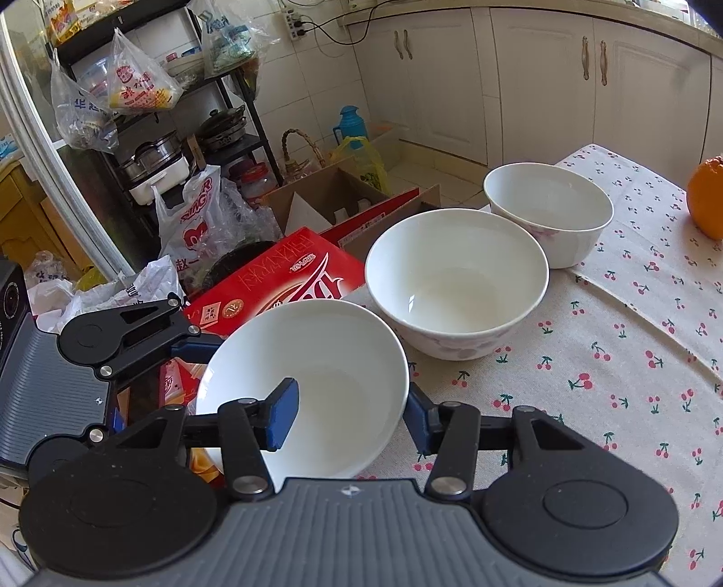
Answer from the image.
ok so the point at x=236, y=447 and the point at x=77, y=385, which one is further away from the camera in this shot
The point at x=77, y=385, it's more distant.
ok so the point at x=339, y=302 and the point at x=462, y=320, which one is further away from the camera in this shot
The point at x=462, y=320, it's more distant.
ok so the point at x=138, y=278 and the point at x=432, y=79, which one is further away from the camera in this shot
The point at x=432, y=79, it's more distant.
Tell me how far into the scene the point at x=584, y=140 sits, measured from the camera.
About 30.8 in from the camera.
